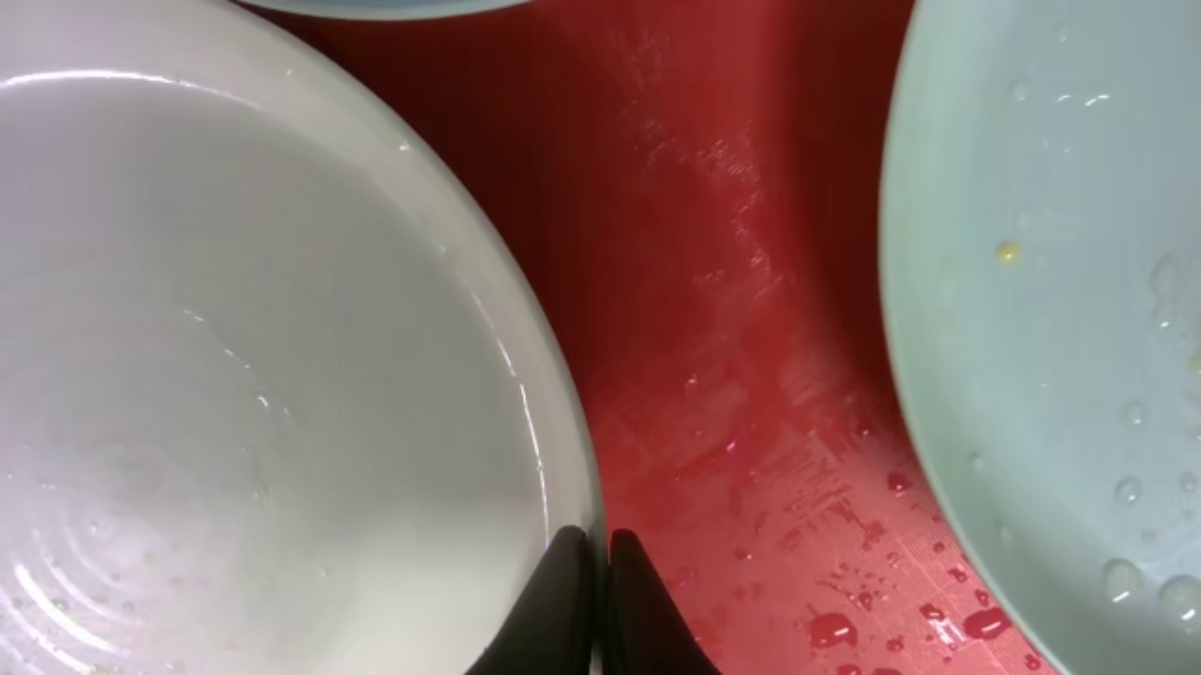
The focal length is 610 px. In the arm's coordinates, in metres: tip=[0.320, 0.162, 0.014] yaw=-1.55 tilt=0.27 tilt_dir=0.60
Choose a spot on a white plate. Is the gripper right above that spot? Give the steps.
White plate: at (297, 458)
Where the gripper would land: (610, 501)
Gap right in the image ≈ -0.064 m
Gap up in the image ≈ 0.004 m
Image right, in the arm's axes = (cos(yaw), sin(yaw)) = (cos(-1.55), sin(-1.55)) = (0.021, -1.000)
Image up, in the arm's axes = (-sin(yaw), cos(yaw)) = (1.000, 0.021)
Move = gap right × image right + gap up × image up = -0.064 × (0.021, -1.000) + 0.004 × (1.000, 0.021) = (0.003, 0.064) m
Target = tip + move = (0.320, 0.162) + (0.003, 0.064) = (0.323, 0.226) m
Distance to move = √(0.003² + 0.064²) = 0.064 m
Lined up (within 0.02 m)? 0.064 ≥ 0.02, so no
